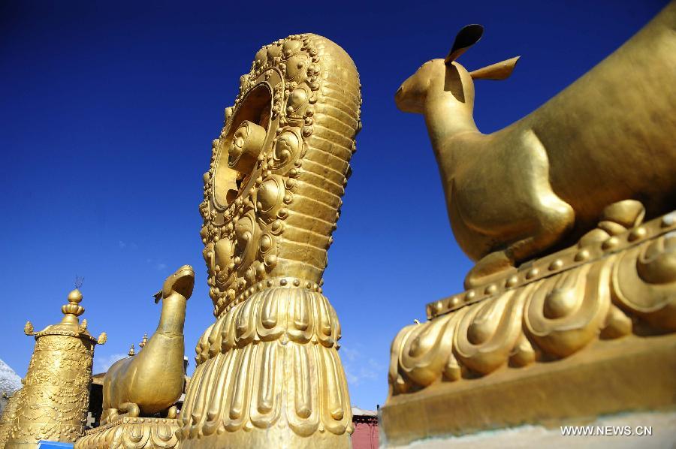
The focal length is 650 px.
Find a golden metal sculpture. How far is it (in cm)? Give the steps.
Position in the image: (153, 361)
Endpoints: (128, 415), (192, 269)
Size in pixels = √((192 − 128)² + (415 − 269)²) = 159 px
True size ≈ 110.0 cm
Depth = focal length × true size / size in pixels = 650 × 110.0 / 159 = 449.7 cm
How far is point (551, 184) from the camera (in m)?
1.525
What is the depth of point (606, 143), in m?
1.436
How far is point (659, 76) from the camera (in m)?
1.383
